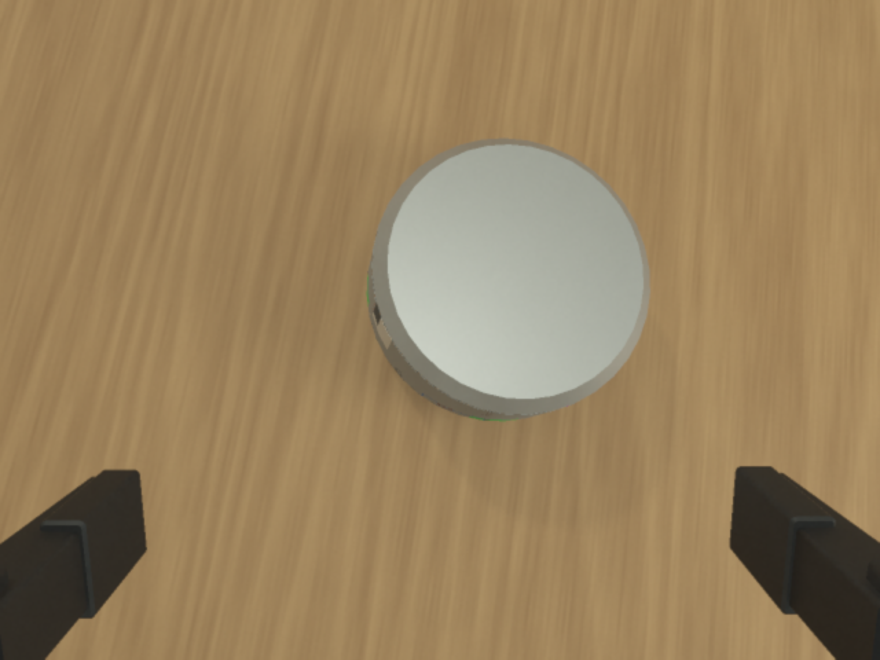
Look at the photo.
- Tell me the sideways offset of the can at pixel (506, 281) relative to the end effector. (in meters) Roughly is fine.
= 0.02 to the right
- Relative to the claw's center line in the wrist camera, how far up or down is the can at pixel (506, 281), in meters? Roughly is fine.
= 0.03 up
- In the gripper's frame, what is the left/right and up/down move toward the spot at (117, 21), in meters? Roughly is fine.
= 0.11 to the left and 0.11 up
